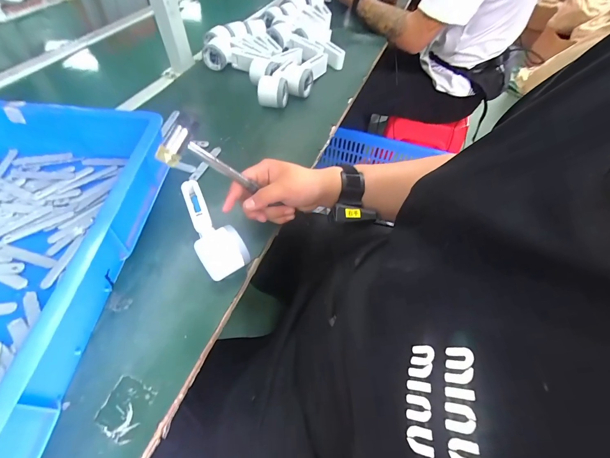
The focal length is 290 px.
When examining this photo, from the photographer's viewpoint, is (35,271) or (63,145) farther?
(63,145)

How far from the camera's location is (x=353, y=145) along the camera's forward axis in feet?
3.867

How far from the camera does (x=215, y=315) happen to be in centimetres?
36.2

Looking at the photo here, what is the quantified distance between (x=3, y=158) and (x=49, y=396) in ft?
1.455

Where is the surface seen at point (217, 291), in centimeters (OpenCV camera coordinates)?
(-11.7, 8.2, 38.3)

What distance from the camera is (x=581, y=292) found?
157 millimetres

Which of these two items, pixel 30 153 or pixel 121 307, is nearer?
pixel 121 307

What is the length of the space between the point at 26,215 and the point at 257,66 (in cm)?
51.7

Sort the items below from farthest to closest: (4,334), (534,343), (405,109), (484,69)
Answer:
(405,109)
(484,69)
(4,334)
(534,343)

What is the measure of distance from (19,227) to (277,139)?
0.485 metres

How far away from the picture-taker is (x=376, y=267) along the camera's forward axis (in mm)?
344

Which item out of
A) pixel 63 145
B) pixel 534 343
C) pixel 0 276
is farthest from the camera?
pixel 63 145

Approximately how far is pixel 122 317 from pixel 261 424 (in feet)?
0.743

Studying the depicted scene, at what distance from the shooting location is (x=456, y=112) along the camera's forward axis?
1065mm

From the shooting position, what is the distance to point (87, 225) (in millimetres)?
421

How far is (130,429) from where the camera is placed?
0.951 ft

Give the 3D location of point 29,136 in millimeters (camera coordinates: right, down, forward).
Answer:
(-466, -157, 479)

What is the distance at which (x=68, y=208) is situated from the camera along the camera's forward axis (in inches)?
16.88

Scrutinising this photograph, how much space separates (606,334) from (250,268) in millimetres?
342

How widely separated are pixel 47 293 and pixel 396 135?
44.71 inches

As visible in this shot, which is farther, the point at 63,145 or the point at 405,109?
the point at 405,109

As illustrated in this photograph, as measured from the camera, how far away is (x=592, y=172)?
0.612ft

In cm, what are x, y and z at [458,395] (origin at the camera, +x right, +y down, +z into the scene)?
(9.2, 9.9, 17.5)
